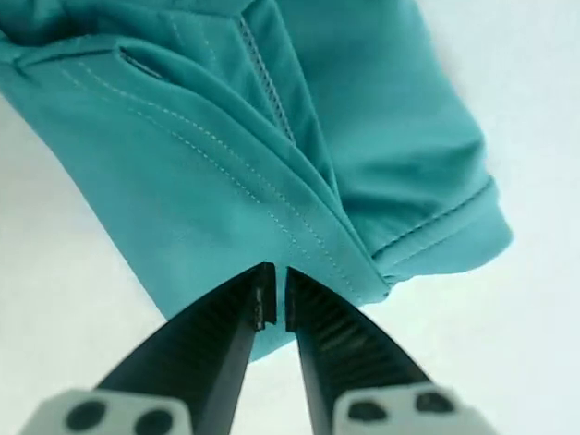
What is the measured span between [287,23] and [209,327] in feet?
0.30

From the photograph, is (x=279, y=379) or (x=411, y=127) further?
(x=279, y=379)

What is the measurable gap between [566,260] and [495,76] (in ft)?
0.31

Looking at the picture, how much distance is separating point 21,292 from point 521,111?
203 mm

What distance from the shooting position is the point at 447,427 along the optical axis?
7.0 cm

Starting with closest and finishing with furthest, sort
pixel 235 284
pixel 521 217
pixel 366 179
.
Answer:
pixel 235 284, pixel 366 179, pixel 521 217

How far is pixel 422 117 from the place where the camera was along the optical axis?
0.446ft

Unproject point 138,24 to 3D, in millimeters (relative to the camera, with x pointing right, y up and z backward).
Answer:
(-44, 56, -123)

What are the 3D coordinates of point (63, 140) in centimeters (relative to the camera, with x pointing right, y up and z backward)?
(-7.4, 2.5, -13.7)

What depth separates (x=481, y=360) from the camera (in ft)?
0.67

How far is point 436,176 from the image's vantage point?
0.14 m

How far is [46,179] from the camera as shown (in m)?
0.15

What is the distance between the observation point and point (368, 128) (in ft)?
0.45

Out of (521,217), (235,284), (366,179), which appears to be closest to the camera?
(235,284)

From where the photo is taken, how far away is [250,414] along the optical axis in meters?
0.20

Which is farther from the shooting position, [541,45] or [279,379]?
[279,379]

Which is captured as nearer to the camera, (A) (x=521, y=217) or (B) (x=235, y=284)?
(B) (x=235, y=284)

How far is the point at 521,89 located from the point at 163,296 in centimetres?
15.8

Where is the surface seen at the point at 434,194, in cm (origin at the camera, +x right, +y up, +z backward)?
(5.0, 0.8, -14.2)

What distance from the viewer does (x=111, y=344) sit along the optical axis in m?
0.17

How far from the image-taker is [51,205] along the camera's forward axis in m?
0.15

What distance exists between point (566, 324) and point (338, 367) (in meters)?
0.17
